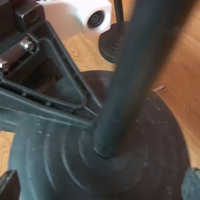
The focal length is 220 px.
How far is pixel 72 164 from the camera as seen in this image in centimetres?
12.9

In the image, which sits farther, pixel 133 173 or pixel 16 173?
pixel 133 173

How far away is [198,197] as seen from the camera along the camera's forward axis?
0.091 m

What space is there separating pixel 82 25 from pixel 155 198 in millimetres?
141

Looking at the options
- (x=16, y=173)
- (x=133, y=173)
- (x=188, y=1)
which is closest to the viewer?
(x=188, y=1)

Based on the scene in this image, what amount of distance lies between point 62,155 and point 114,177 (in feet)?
0.102

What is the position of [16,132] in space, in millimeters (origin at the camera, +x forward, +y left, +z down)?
(143, 52, 17)

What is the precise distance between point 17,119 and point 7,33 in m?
0.055

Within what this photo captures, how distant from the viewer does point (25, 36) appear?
0.481 ft

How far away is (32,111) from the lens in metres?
0.137

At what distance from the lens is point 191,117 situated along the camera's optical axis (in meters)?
0.384

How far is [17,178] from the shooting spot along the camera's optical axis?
0.094 meters

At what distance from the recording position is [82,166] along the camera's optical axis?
0.423 feet

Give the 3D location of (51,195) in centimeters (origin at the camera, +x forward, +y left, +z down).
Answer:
(12.3, 2.5, 4.4)

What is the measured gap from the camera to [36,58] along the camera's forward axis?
151mm

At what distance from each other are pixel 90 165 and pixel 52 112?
0.117 feet

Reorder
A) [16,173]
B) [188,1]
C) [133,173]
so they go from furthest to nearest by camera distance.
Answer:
1. [133,173]
2. [16,173]
3. [188,1]

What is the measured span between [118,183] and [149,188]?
0.017 meters

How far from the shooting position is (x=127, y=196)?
126mm

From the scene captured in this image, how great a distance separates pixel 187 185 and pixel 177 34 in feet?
0.232

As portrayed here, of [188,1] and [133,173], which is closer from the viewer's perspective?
[188,1]

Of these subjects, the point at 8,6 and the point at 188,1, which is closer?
the point at 188,1

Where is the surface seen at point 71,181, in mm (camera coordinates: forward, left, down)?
(126, 15, 39)
